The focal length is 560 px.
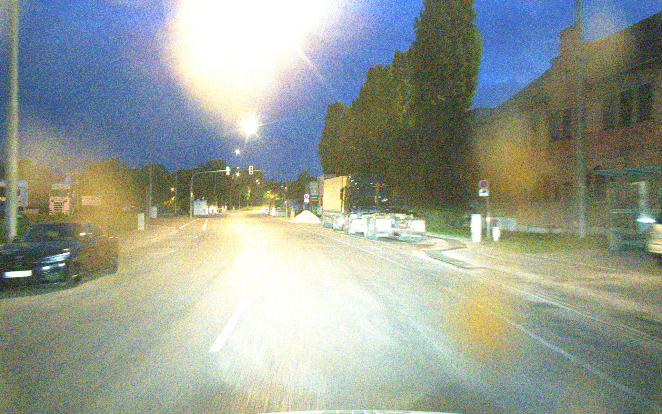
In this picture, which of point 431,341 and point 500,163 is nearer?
point 431,341

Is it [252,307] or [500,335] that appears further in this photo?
[252,307]

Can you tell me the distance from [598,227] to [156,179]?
65.7 m

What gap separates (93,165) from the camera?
61910 mm

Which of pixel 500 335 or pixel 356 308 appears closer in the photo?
pixel 500 335

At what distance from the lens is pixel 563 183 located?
1117 inches

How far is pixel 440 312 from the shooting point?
27.9 feet

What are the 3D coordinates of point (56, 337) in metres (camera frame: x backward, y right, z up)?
(-7.30, -3.67, -1.68)

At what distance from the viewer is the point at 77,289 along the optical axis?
39.2 ft

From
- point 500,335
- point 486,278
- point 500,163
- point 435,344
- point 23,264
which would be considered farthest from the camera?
point 500,163

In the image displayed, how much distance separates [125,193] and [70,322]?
57.8 meters

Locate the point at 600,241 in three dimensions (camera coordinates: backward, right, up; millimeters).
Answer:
(-21589, 10250, -1389)

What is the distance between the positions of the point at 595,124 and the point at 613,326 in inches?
796

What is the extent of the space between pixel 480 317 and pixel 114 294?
7.10m

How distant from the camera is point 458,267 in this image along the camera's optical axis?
51.8ft

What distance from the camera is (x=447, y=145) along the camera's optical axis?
39.7 metres

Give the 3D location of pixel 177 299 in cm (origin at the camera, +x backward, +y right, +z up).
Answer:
(-999, -286, -164)

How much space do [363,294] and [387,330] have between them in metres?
3.02

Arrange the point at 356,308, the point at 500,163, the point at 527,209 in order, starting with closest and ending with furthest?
the point at 356,308 < the point at 527,209 < the point at 500,163

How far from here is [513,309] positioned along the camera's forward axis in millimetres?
8996

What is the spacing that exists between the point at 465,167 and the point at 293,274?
85.7ft

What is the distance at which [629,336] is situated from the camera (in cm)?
723

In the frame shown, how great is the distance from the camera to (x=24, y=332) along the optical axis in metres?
7.59
